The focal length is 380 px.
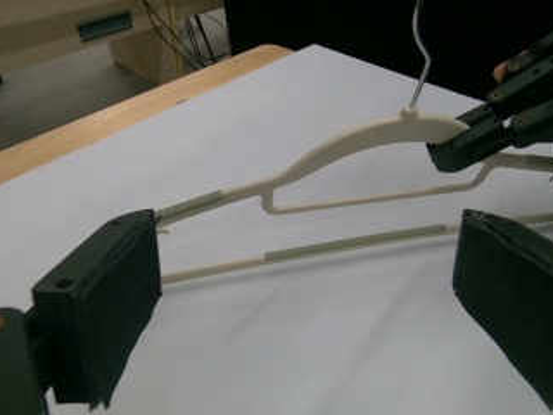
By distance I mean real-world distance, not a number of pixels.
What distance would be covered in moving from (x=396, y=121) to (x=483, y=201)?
19.0 centimetres

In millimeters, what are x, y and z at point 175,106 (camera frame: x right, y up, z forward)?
(-128, 128, 469)

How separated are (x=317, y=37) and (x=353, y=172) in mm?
966

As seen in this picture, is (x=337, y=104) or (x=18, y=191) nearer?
(x=18, y=191)

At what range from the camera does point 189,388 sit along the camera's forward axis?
0.741 feet

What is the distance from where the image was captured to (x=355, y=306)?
0.269 metres

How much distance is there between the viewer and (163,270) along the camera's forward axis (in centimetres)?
28.8

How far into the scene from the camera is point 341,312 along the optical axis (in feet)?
0.872

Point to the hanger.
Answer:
(349, 144)

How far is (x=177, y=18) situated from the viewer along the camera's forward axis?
1535 millimetres

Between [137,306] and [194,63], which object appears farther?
[194,63]

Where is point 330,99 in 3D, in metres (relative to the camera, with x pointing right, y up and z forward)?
(0.070, 0.140, 0.488)

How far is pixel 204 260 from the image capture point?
0.296 meters

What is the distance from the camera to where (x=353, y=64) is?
564 millimetres

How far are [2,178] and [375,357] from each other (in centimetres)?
41.0

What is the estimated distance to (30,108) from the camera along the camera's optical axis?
162.9cm

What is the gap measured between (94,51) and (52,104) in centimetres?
61.8

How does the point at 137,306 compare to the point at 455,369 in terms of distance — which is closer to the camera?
the point at 137,306
